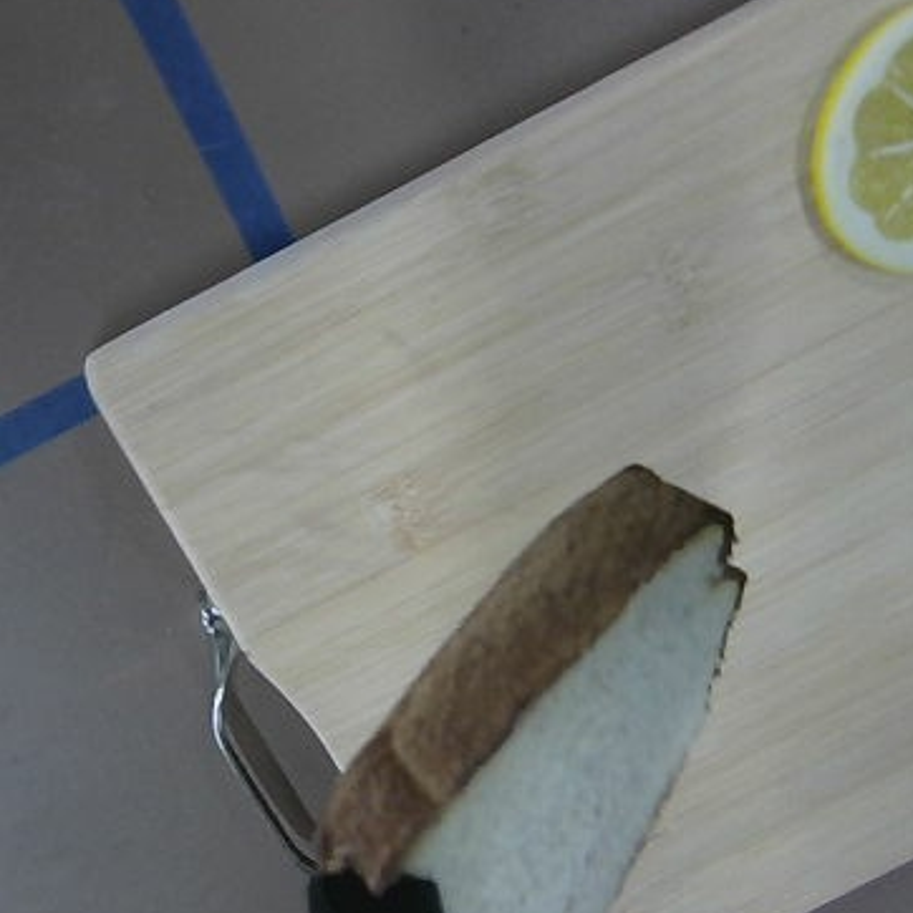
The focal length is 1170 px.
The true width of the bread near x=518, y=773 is 4.1 cm.
